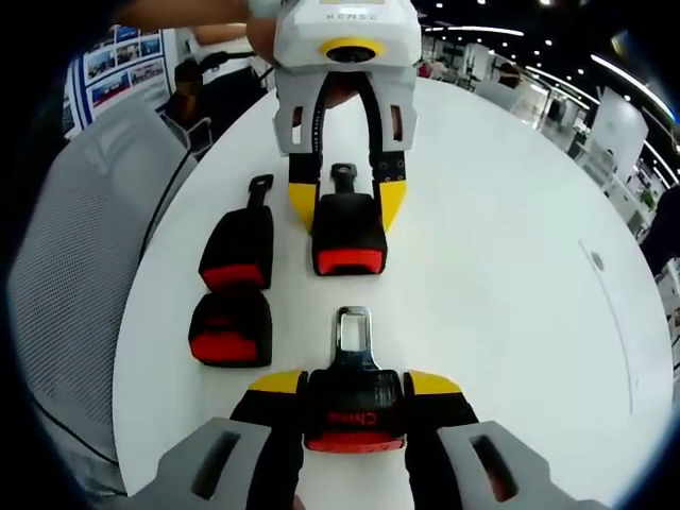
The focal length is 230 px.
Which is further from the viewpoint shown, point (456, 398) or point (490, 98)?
point (490, 98)

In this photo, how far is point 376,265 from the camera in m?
0.163

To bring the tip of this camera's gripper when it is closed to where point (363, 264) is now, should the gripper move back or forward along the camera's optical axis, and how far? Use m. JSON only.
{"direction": "forward", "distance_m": 0.037}

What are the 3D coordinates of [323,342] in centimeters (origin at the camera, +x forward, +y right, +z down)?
(14.4, -1.5, 5.3)

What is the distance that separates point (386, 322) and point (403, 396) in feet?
0.203

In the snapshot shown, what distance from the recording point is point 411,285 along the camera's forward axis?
17.0cm

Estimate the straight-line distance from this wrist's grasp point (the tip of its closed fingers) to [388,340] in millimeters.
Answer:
33

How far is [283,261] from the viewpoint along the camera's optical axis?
0.181m

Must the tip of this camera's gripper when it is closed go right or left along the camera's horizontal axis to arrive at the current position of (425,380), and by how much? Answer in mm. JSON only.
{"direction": "right", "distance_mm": 33}

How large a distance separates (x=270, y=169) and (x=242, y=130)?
221 mm

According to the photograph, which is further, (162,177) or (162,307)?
(162,177)

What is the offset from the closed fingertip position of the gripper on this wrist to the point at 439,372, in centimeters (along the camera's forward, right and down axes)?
(0.5, 5.9, 1.2)

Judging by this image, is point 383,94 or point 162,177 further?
point 162,177

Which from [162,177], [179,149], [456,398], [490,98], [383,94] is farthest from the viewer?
[490,98]

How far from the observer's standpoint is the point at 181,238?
0.197 meters

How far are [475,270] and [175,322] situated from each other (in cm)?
26.4

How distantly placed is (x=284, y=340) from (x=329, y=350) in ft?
0.105

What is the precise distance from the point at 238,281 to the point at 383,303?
105mm

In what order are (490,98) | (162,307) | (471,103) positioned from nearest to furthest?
(162,307)
(471,103)
(490,98)

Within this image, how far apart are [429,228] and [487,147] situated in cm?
33.1

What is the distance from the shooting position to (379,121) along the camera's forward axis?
0.461ft

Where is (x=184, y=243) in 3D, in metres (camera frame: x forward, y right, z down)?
(0.192, -0.170, -0.020)

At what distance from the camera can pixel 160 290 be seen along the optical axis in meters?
0.160

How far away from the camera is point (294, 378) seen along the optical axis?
91 mm

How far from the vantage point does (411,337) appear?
0.479ft

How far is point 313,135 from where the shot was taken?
0.142 meters

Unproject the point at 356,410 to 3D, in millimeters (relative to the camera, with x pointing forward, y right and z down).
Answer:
(90, 5, 70)
